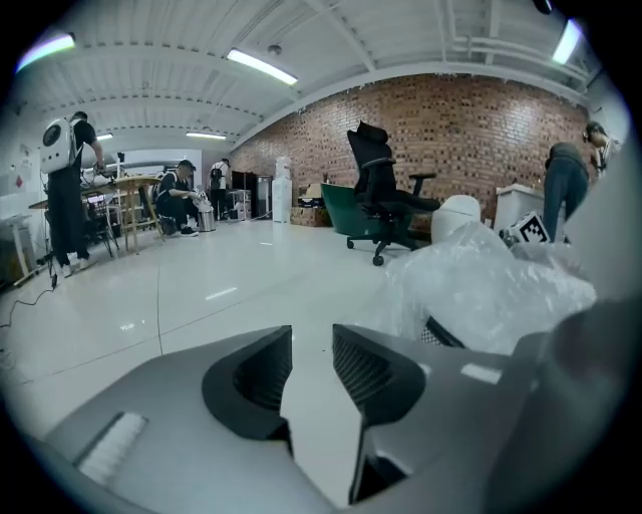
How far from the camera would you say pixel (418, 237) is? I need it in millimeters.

About 1800 mm from the camera.

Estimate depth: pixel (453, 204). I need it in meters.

It's about 1.209 m away.

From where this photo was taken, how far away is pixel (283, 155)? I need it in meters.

It's 2.965 m away.

